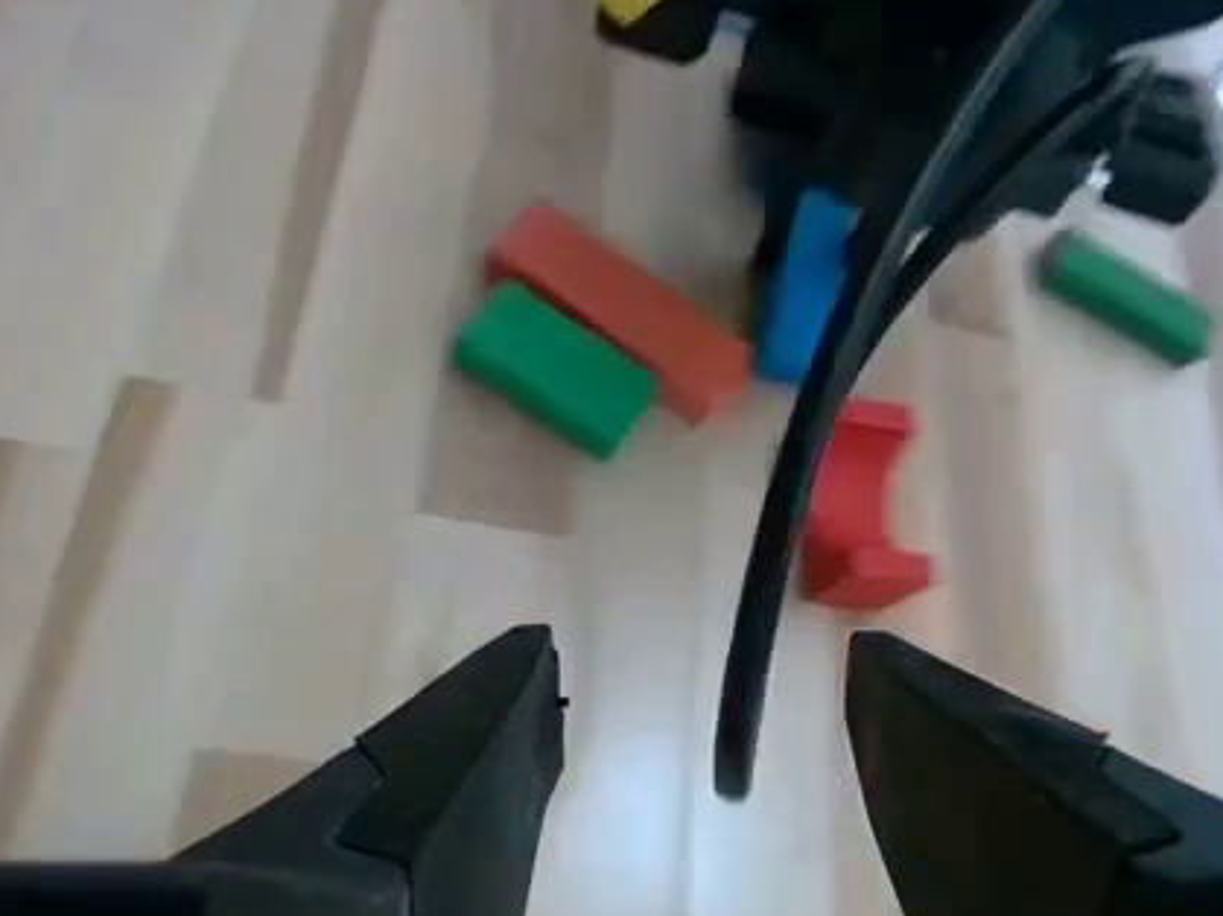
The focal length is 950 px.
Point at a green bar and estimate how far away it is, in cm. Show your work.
Location: (550, 369)
Edges: (471, 315), (634, 423)
Apparent size = √((634 − 471)² + (423 − 315)²) = 196 px
Physical size ≈ 6.0 cm
Distance = focal length × physical size ÷ apparent size = 950 × 6.0 ÷ 196 = 29.1 cm
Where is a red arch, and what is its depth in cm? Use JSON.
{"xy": [862, 500], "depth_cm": 30.5}
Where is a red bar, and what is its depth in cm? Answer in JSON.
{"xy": [617, 301], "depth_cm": 30.8}
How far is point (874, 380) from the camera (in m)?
0.344
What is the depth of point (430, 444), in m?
0.286
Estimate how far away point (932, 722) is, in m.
0.081
